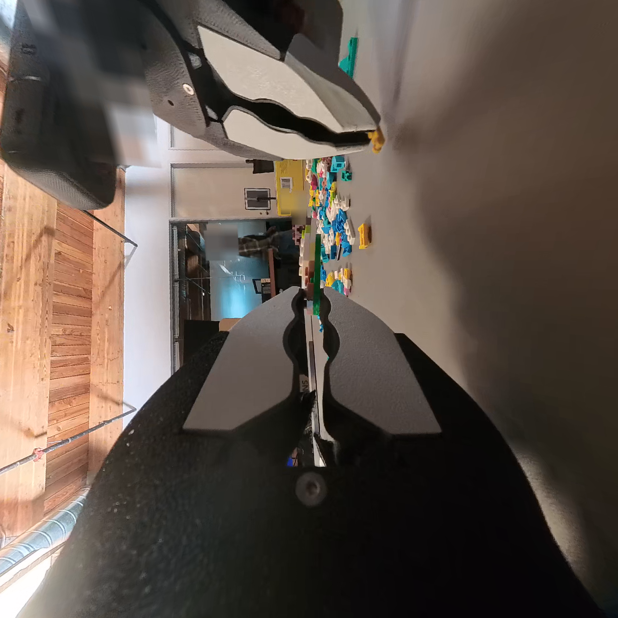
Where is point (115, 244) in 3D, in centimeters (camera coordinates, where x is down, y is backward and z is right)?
(-95.9, -383.4, -285.8)

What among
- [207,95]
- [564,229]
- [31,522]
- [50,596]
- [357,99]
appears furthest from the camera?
[31,522]

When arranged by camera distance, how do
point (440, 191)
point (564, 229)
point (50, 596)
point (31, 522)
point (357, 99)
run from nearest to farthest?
1. point (50, 596)
2. point (564, 229)
3. point (440, 191)
4. point (357, 99)
5. point (31, 522)

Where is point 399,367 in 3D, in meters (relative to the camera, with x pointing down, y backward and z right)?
(0.018, -0.081, 0.028)

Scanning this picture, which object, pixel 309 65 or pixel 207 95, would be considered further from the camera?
pixel 207 95

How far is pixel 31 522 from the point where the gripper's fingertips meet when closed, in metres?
3.75

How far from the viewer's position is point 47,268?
2.59m

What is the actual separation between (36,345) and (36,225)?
1.20 m

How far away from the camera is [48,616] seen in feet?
0.12

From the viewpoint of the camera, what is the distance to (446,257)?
0.10 metres

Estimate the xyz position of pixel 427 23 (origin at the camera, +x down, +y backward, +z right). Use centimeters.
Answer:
(-11.8, -10.7, 4.9)

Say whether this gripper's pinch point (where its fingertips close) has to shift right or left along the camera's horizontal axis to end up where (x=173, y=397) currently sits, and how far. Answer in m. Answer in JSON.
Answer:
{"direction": "left", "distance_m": 0.038}

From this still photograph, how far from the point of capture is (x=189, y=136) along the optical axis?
4.26 meters

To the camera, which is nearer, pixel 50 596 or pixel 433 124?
pixel 50 596

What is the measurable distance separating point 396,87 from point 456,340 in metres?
0.13

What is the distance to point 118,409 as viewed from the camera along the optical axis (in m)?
3.58

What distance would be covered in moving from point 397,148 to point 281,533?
0.538ft

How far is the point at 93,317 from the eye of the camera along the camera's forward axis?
366.6cm

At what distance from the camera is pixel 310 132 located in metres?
0.15

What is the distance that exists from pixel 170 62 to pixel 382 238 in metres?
0.14

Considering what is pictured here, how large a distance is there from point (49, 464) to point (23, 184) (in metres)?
2.98

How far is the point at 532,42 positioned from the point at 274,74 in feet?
0.34

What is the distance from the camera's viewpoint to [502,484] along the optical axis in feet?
0.18

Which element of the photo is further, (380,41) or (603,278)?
(380,41)

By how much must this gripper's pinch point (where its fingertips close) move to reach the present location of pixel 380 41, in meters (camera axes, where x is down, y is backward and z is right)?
(-0.147, -0.008, 0.042)

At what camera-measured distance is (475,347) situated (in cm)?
9.1

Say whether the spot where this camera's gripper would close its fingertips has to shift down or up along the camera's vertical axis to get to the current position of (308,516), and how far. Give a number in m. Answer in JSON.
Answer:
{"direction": "down", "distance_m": 0.046}
